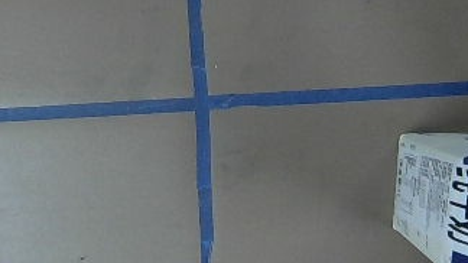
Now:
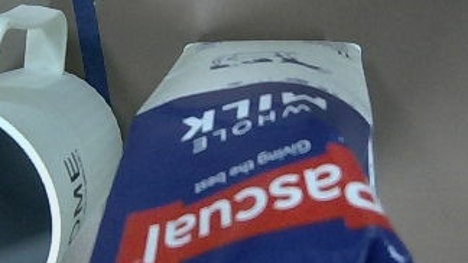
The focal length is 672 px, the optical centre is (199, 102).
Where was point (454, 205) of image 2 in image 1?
[69, 5]
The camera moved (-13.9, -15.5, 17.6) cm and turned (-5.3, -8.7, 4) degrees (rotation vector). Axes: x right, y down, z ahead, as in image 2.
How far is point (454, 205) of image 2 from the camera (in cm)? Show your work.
Same point in image 1: (69, 5)
Lens distortion: small
Without the rotation = (69, 5) rotated by (5.3, 8.7, -4) degrees = (163, -51)
Disparity in x = 163 − 454 = -291 px
Pixels from centre = 163 − 199 = -36 px
Depth = (focal length × move right − pixels from centre × move ahead) ÷ disparity = (672 × (-13.9) − (-36) × 17.6) ÷ (-291) = (-9340.8 − (-633.6)) ÷ (-291) = -8707.2 ÷ (-291) = 29.9 cm
